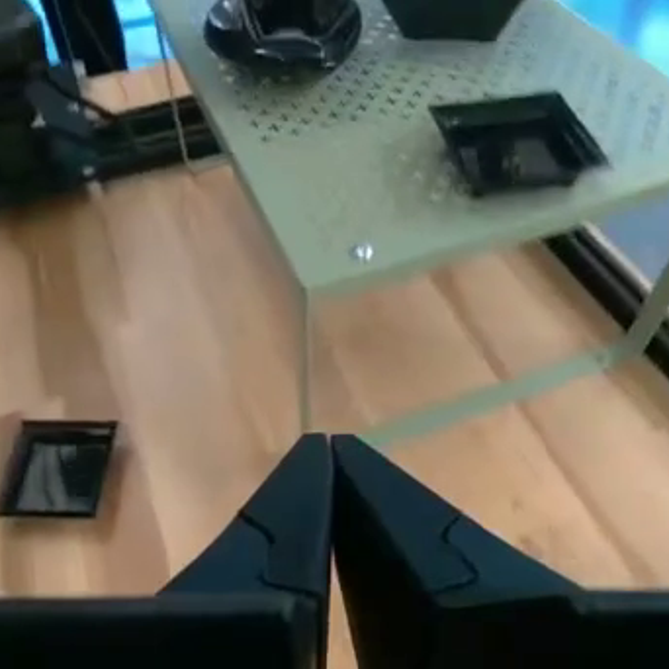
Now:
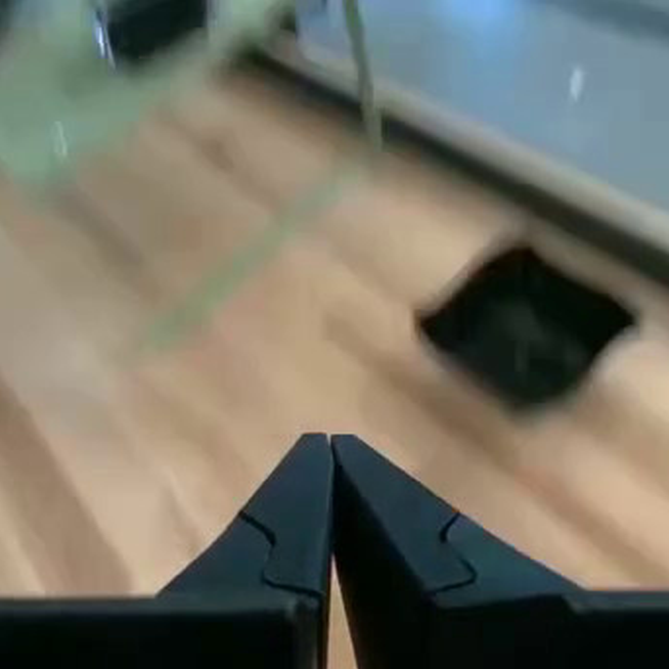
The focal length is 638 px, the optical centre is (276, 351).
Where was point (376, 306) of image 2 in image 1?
[589, 544]
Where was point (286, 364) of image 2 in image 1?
hidden
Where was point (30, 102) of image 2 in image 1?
[329, 179]
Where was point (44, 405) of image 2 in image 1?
[168, 479]
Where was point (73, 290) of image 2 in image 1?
[240, 356]
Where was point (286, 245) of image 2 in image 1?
[497, 417]
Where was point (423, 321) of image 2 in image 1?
hidden
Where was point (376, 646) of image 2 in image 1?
on the gripper
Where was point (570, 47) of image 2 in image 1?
out of view
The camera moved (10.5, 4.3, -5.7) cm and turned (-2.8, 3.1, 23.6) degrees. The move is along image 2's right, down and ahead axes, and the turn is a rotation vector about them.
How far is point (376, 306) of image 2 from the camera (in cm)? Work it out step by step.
Same point in image 1: (589, 544)
Lens distortion: small
Corrected for the turn = (589, 544) rotated by (2.8, -3.1, -23.6) degrees = (588, 378)
Disparity in x = 588 - 376 = 212 px
Pixels from centre = 588 - 276 = 312 px
Depth = (focal length · move right - pixels from centre · move ahead) / disparity = (638 · 10.5 - 312 · (-5.7)) / 212 = (6699 - (-1778.4)) / 212 = 8477.4 / 212 = 40.0 cm
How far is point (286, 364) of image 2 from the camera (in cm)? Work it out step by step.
Same point in image 1: hidden, so can't triangulate
Estimated depth ≈ 39.2 cm
